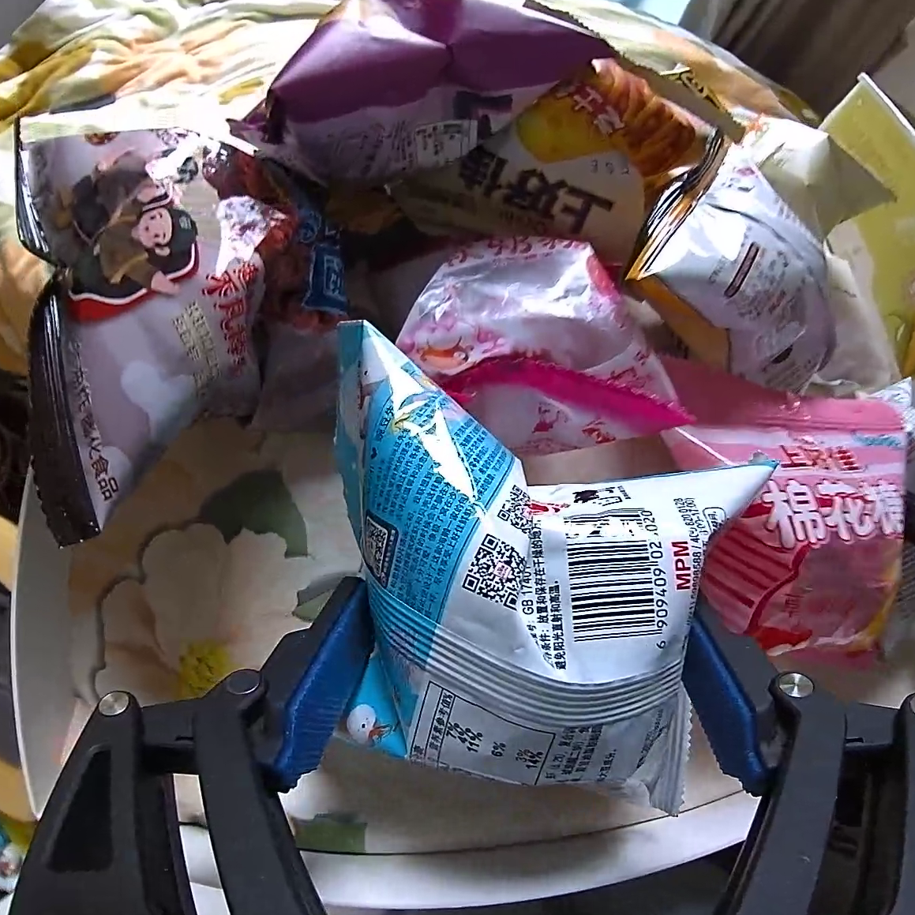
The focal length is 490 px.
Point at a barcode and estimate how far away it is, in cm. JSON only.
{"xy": [611, 571], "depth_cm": 9.0}
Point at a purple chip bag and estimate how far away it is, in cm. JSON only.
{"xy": [405, 76], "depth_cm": 10.8}
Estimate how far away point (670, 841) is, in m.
0.13
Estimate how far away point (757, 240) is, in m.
0.13
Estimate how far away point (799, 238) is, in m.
0.14
